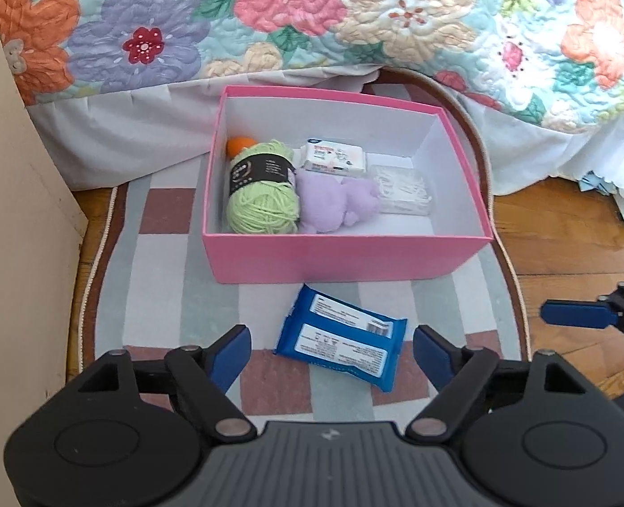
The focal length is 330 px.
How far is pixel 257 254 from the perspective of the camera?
0.965ft

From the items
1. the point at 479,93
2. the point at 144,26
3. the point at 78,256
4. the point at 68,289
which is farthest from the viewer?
the point at 479,93

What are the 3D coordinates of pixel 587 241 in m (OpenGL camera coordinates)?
(0.565, 0.024, -0.511)

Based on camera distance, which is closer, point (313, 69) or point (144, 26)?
point (144, 26)

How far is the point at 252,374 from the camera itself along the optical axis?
317 millimetres

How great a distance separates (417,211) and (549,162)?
263 millimetres

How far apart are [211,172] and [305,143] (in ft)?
0.622

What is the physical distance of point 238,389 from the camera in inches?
12.10

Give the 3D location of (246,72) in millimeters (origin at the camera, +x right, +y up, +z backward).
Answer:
(-84, 228, -370)

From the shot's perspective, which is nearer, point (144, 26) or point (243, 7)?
point (144, 26)

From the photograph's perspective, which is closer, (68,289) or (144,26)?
(144,26)

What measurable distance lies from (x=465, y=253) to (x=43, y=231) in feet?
1.469

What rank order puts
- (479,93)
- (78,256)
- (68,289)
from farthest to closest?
(479,93)
(78,256)
(68,289)

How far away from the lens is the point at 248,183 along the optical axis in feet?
1.096

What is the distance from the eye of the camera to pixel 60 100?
10.35 inches

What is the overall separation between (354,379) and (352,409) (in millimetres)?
33

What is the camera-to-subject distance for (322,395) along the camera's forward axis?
0.317 metres

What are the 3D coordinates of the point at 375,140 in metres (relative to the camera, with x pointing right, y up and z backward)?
(0.089, 0.160, -0.449)

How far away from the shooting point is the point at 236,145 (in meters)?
0.407

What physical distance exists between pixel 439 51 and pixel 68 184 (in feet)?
1.656

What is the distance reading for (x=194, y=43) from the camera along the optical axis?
315 mm

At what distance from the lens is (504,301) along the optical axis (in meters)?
0.405

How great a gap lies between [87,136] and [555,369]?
449mm
